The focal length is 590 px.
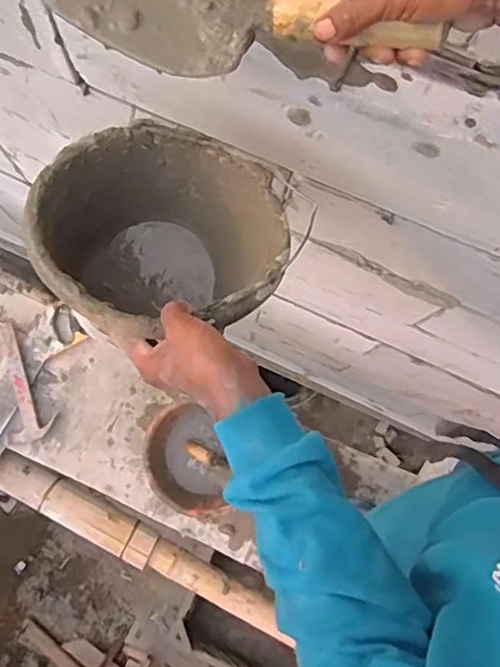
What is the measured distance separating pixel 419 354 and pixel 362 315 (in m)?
0.207

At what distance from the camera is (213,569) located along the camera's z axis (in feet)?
4.609

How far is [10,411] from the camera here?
135.5cm

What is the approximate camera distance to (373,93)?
1.768 ft

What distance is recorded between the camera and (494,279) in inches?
31.07

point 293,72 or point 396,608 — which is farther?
point 293,72

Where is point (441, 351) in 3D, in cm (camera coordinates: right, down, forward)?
(36.9, 2.6, 120.3)

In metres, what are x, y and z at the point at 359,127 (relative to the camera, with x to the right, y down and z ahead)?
(0.107, -0.209, 0.582)

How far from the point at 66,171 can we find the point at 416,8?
13.75 inches

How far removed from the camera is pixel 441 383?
1.481m

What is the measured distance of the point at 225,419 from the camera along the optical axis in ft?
1.411

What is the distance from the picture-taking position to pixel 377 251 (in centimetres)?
86.8

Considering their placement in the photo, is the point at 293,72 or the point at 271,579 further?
the point at 293,72

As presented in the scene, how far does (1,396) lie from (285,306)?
0.697 m

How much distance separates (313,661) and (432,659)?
0.091 meters

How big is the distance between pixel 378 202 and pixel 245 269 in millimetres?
197

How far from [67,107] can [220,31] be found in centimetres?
46.1

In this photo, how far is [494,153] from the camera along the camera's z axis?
0.544 metres

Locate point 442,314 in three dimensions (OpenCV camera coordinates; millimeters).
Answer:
(309, -38, 993)

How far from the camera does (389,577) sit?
41.9cm
